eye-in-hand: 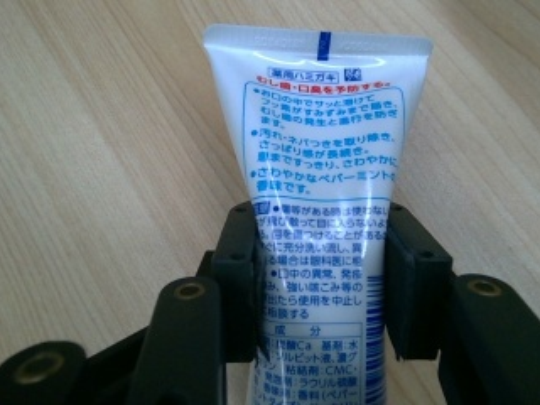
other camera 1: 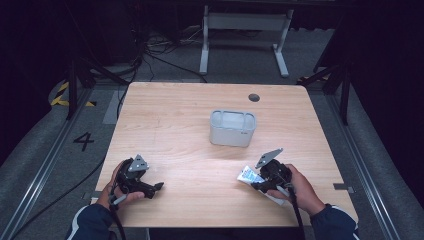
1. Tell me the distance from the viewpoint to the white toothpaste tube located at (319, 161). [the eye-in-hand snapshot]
0.078 m
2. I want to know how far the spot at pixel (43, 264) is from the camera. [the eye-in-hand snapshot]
0.130 m
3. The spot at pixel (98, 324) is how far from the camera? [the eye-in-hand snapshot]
0.125 m
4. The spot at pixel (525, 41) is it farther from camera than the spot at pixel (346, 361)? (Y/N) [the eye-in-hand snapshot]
Y
